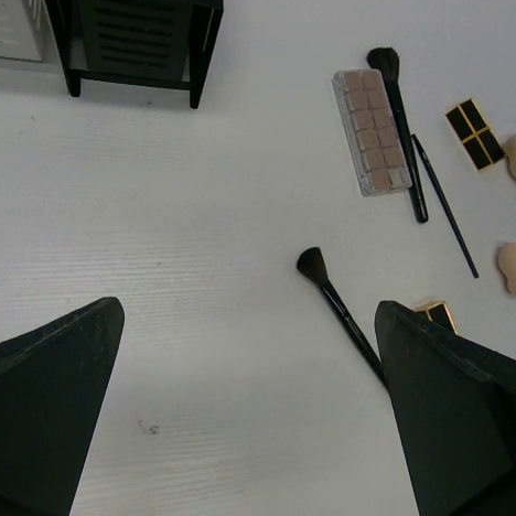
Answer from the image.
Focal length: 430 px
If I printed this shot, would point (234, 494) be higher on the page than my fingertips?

No.

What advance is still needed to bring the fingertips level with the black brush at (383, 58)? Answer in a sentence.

Along where the gripper points, the separation between its tips and the black brush at (383, 58) is 14.1 inches.

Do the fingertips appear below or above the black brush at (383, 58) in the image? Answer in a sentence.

In the image, the fingertips are below the black brush at (383, 58).

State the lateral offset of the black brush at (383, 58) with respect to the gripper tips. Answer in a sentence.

The lateral move that lines the hand up with the black brush at (383, 58) is 4.9 inches to the right.

